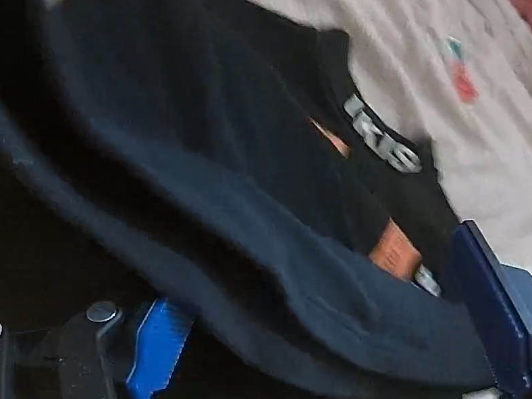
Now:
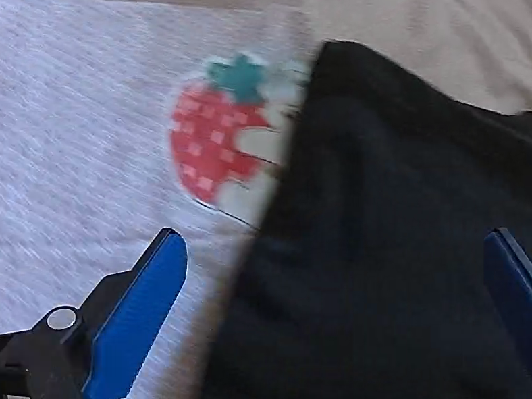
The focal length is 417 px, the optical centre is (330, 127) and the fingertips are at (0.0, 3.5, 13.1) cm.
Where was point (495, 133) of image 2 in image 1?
[278, 38]
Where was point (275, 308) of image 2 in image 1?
out of view
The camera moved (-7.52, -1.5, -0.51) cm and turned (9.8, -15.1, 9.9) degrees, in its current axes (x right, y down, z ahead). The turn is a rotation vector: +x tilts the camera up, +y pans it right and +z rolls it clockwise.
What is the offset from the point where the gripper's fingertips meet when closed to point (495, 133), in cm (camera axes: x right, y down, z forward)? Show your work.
Match in image 1: (278, 38)
Lens distortion: too large to triangulate
Depth ≈ 20.9 cm
Right of the camera ≈ 8.8 cm
Down from the camera ≈ 0.3 cm
From the fingertips = (right, down, depth) - fingertips = (8.8, 0.3, 20.9) - (0.0, 3.5, 13.1) = (8.8, -3.2, 7.8) cm
Would closing now pinch that exact spot? no
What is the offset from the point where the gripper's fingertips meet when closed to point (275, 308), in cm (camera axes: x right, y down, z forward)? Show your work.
Match in image 1: out of view, so can't triangulate
Depth ≈ 13.8 cm
Right of the camera ≈ -2.0 cm
Down from the camera ≈ 6.5 cm
From the fingertips = (right, down, depth) - fingertips = (-2.0, 6.5, 13.8) - (0.0, 3.5, 13.1) = (-2.0, 3.0, 0.7) cm
Would closing now pinch that exact spot? no
